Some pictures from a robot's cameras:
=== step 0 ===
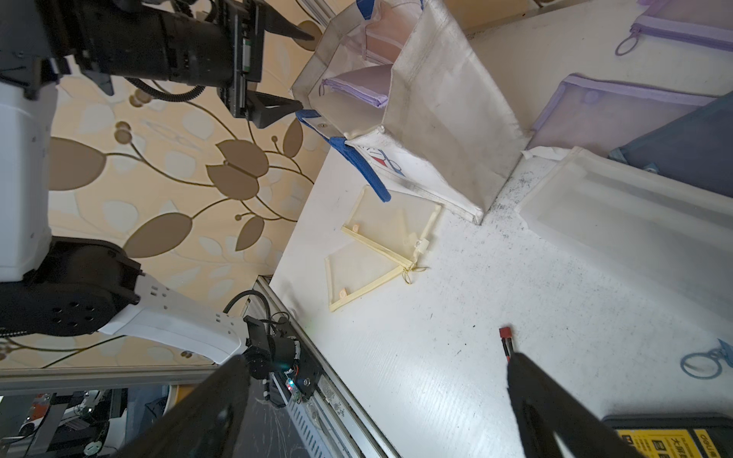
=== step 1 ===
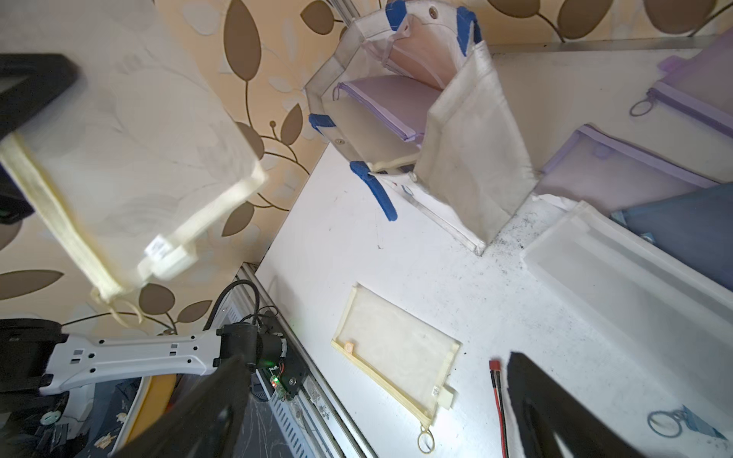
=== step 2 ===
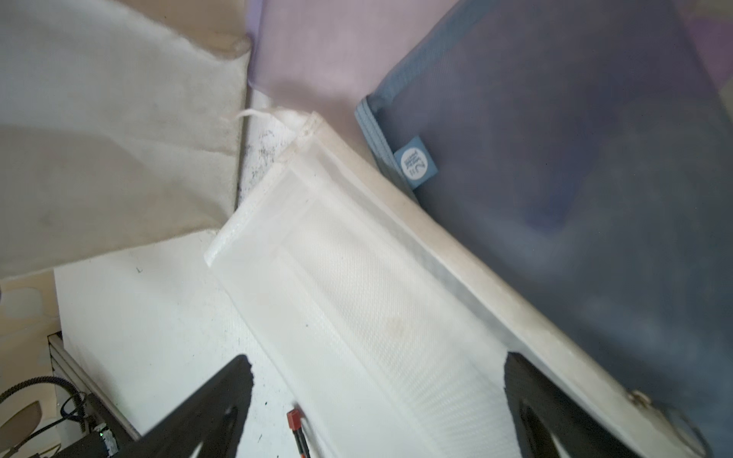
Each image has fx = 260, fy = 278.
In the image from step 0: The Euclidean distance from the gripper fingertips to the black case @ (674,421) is 29.4 cm.
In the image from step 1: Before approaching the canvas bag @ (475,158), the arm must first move 12.4 cm to the right and 1.5 cm up.
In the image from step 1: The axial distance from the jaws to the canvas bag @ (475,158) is 25.5 cm.
